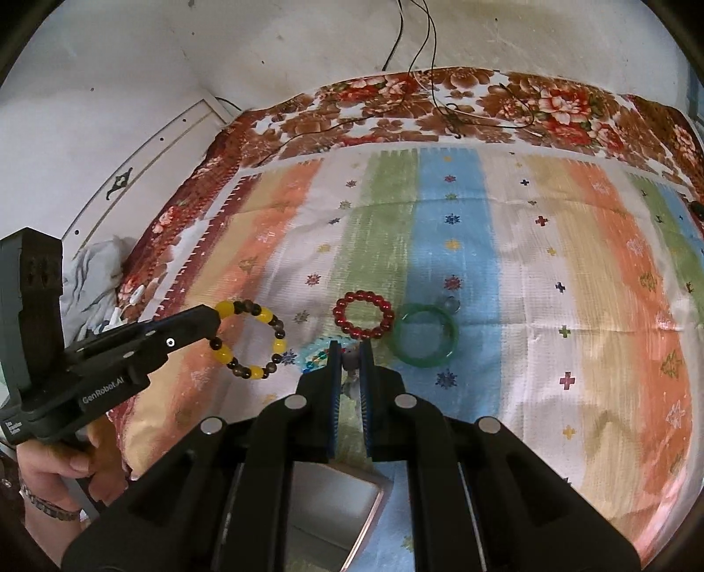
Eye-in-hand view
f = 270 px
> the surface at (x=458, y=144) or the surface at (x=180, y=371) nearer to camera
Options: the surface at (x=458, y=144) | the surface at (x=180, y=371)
the surface at (x=180, y=371)
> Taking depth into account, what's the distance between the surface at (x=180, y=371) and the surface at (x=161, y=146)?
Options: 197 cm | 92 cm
92 cm
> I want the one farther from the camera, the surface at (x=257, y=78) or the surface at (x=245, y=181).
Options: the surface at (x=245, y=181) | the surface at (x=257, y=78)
the surface at (x=257, y=78)
